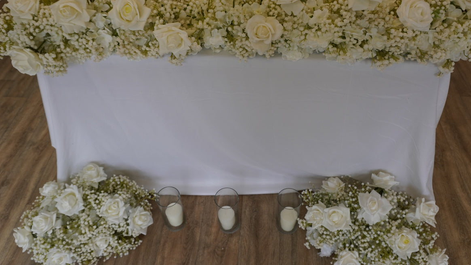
Operator: Tell me the distance from the viewpoint to the cream rose at pixel x=72, y=13. (in feet)
Robot: It's roughly 4.6 feet from the lens.
Operator: Find the distance between the cream rose at pixel x=72, y=13 and the rectangular table at pixel x=244, y=117. (in feet)
Robot: I'd say 2.1 feet.
